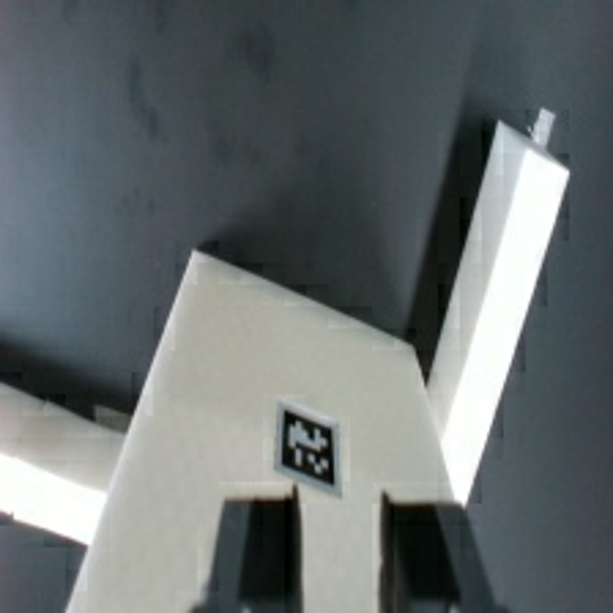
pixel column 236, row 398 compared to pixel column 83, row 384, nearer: Pixel column 236, row 398
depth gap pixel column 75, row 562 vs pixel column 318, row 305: 3.7 cm
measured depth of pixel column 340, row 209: 21.7 cm
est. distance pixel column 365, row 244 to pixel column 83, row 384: 15.9 cm
